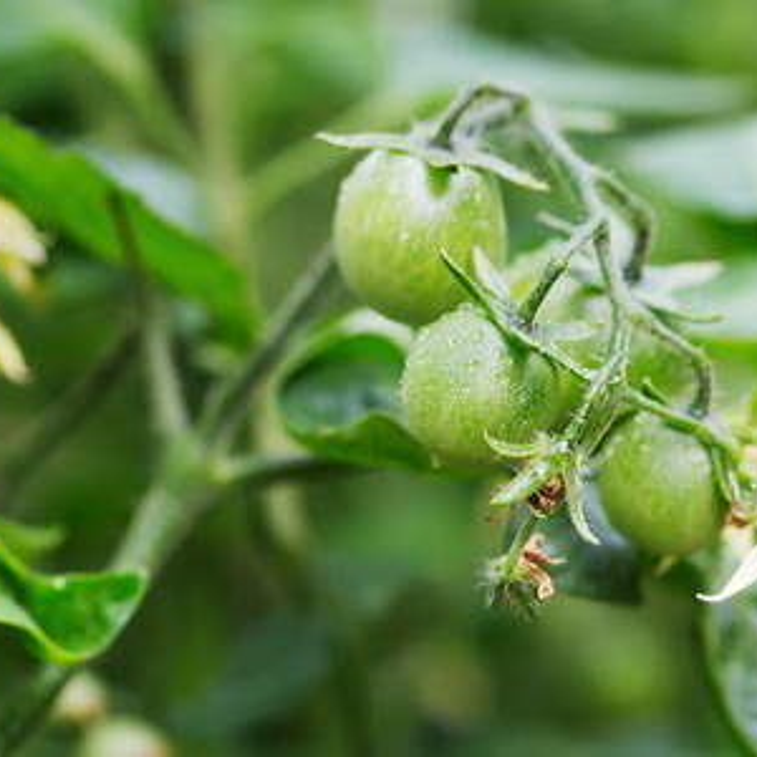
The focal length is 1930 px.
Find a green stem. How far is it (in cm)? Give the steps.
Pixel: (266, 352)
Edge pixels: (205, 437), (331, 248)
Size in the image = sqrt((331 - 205)^2 + (437 - 248)^2) = 227 px
Actual size ≈ 3.4 cm
Distance = focal length * actual size / size in the image = 1930 * 3.4 / 227 = 28.9 cm
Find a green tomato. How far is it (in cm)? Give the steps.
Pixel: (415, 233)
Edge pixels: (344, 278), (495, 182)
Size in the image = sqrt((495 - 344)^2 + (278 - 182)^2) = 179 px
Actual size ≈ 2.4 cm
Distance = focal length * actual size / size in the image = 1930 * 2.4 / 179 = 25.9 cm
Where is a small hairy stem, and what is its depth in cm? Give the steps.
Pixel: (586, 235)
Edge pixels: (495, 84), (700, 412)
Size in the image = sqrt((700 - 495)^2 + (412 - 84)^2) = 387 px
Actual size ≈ 5.1 cm
Distance = focal length * actual size / size in the image = 1930 * 5.1 / 387 = 25.4 cm
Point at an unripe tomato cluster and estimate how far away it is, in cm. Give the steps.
Pixel: (495, 367)
Edge pixels: (344, 185), (692, 548)
Size in the image = sqrt((692 - 344)^2 + (548 - 185)^2) = 503 px
Actual size ≈ 6.6 cm
Distance = focal length * actual size / size in the image = 1930 * 6.6 / 503 = 25.3 cm
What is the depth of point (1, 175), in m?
0.299
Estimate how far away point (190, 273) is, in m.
0.310
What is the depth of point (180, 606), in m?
0.420
